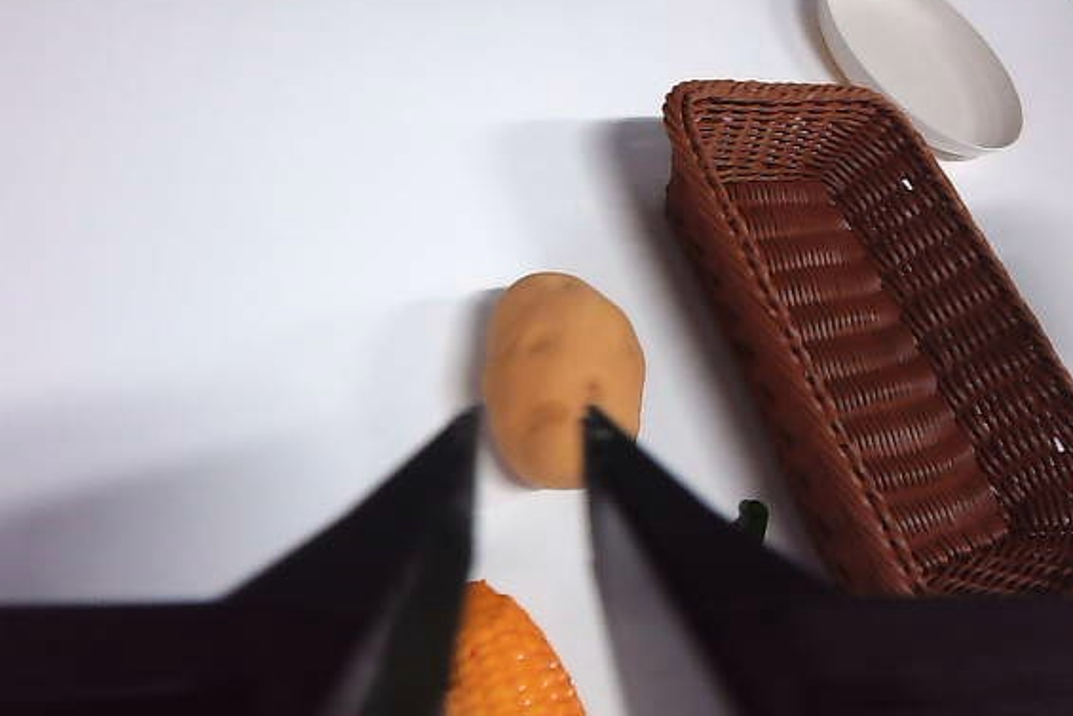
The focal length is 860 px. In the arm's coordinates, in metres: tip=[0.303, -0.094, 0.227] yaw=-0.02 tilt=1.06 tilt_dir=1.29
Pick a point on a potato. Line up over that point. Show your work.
Potato: pixel (564, 376)
Spot straight below the gripper: (273, 692)
Offset right in the picture: about 0.077 m
Offset up in the picture: about 0.100 m
Picture right, in the arm's axes = (cos(yaw), sin(yaw)) = (cos(-0.02), sin(-0.02)) = (1.000, -0.020)
Picture up, in the arm's axes = (-sin(yaw), cos(yaw)) = (0.020, 1.000)
Move = offset right * picture right + offset up * picture up = 0.077 * (1.000, -0.020) + 0.100 * (0.020, 1.000) = (0.079, 0.098) m
Goal = tip + move = (0.303, -0.094) + (0.079, 0.098) = (0.382, 0.004) m
Distance to move = sqrt(0.079^2 + 0.098^2) = 0.126 m
Lined up before the move (within 0.02 m)? 0.126 >= 0.02, so no
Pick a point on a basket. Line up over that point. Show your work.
Basket: pixel (773, 94)
Spot straight below the gripper: (273, 692)
Offset right in the picture: about 0.187 m
Offset up in the picture: about 0.274 m
Picture right, in the arm's axes = (cos(yaw), sin(yaw)) = (cos(-0.02), sin(-0.02)) = (1.000, -0.020)
Picture up, in the arm's axes = (-sin(yaw), cos(yaw)) = (0.020, 1.000)
Move = offset right * picture right + offset up * picture up = 0.187 * (1.000, -0.020) + 0.274 * (0.020, 1.000) = (0.192, 0.270) m
Goal = tip + move = (0.303, -0.094) + (0.192, 0.270) = (0.495, 0.176) m
Distance to move = sqrt(0.192^2 + 0.270^2) = 0.331 m
Lined up before the move (within 0.02 m)? 0.331 >= 0.02, so no
